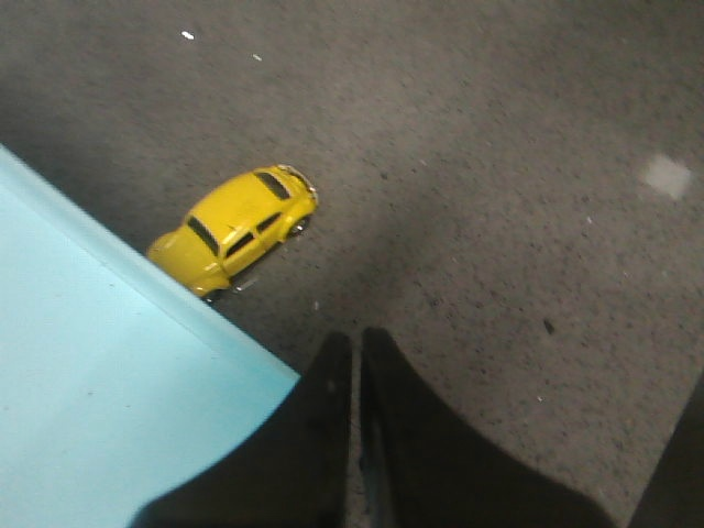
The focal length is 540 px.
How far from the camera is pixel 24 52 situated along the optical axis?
391mm

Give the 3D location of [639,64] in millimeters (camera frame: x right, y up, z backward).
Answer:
(207, 128, -395)

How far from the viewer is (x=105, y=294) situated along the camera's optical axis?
314mm

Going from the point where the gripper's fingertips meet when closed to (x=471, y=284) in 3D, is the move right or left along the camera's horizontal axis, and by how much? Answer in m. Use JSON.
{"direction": "right", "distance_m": 0.071}

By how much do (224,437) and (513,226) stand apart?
20.8cm

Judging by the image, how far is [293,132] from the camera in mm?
365

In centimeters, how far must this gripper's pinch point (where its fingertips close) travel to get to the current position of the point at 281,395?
18.5

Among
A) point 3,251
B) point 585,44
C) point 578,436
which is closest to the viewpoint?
point 578,436

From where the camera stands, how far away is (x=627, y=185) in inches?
13.88

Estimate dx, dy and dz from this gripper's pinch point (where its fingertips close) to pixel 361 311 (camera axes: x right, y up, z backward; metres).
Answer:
(0.005, -0.008, -0.201)

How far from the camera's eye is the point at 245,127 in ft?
1.203

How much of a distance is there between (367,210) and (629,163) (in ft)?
0.577

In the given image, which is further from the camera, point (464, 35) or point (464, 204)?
point (464, 35)

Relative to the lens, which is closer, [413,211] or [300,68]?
[413,211]

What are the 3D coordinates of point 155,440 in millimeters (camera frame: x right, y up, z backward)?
(-102, -102, -283)

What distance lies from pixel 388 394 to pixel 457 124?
0.311 metres

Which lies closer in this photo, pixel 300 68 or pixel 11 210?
pixel 11 210

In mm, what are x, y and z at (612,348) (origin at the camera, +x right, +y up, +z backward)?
(147, -60, -311)

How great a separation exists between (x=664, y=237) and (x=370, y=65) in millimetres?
225

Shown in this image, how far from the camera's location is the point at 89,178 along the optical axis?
13.69 inches

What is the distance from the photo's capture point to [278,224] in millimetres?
311

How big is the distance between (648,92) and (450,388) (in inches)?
10.03

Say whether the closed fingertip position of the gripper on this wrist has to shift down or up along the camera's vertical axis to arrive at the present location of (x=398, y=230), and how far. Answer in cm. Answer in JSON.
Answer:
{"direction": "up", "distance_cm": 4.0}

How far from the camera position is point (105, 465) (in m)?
0.279

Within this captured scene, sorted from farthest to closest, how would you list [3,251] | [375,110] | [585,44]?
[585,44]
[375,110]
[3,251]

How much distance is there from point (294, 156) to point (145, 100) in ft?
0.367

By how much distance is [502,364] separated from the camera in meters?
0.306
